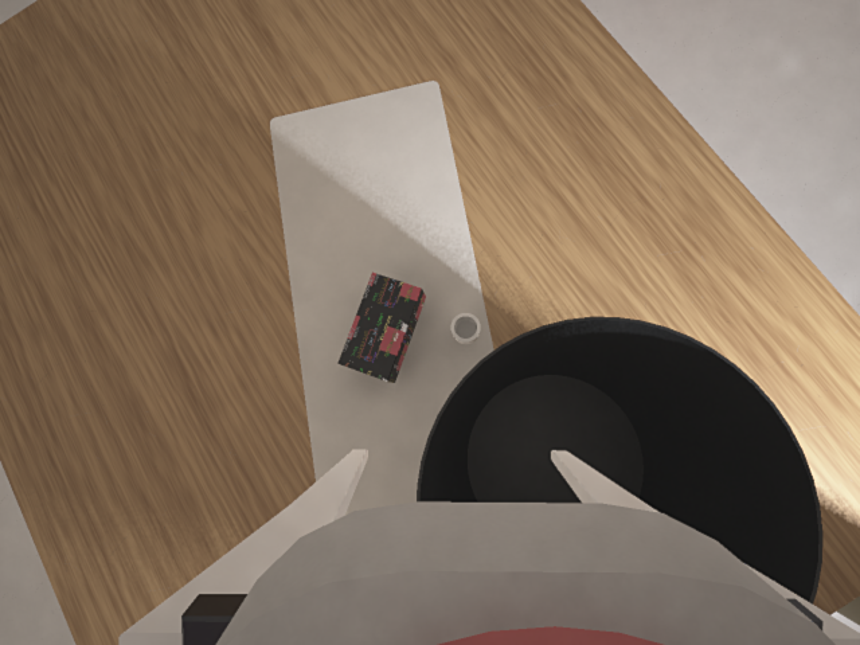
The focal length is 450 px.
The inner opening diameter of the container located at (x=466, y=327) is 26 millimetres.
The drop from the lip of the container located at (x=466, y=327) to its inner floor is 26 millimetres.
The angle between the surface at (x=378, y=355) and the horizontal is 0°.
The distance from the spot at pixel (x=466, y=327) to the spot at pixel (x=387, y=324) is 97 millimetres.
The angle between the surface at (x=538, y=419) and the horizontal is 0°.
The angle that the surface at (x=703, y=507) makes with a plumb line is 8°.
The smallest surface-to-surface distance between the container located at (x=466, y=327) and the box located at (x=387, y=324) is 43 millimetres.
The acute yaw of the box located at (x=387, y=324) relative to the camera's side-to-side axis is 70°.
